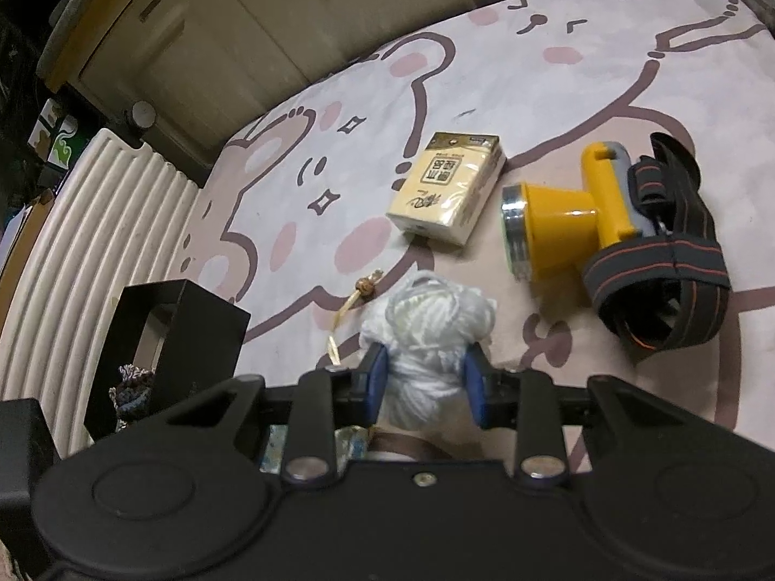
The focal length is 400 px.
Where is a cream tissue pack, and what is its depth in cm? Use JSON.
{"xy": [447, 197], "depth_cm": 24.2}
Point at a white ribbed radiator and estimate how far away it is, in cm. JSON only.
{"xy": [96, 229], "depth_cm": 39.0}
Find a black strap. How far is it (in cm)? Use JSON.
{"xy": [669, 267], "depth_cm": 13.1}
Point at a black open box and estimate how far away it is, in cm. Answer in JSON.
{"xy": [170, 353], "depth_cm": 24.8}
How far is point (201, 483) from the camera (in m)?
0.046
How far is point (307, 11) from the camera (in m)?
0.432
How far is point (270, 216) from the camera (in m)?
0.384
